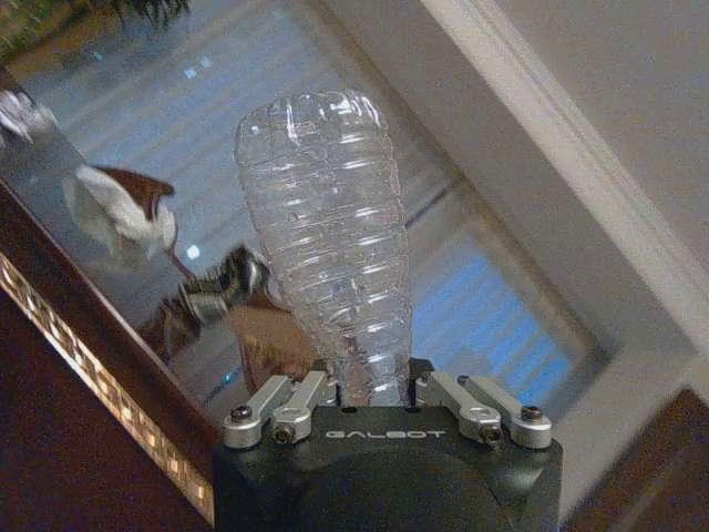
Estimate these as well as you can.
(1) Is the spot at x=191, y=81 farther from the camera than the spot at x=505, y=279, or is it the other way around?
Solution: The spot at x=505, y=279 is further away.
(2) Estimate the distance that separates the spot at x=191, y=174 and the spot at x=505, y=279.
Solution: The distance is about 1.98 m.
(3) Estimate the real-world distance between the spot at x=330, y=38 and the spot at x=191, y=81.
Solution: Roughly 0.85 m in a straight line.
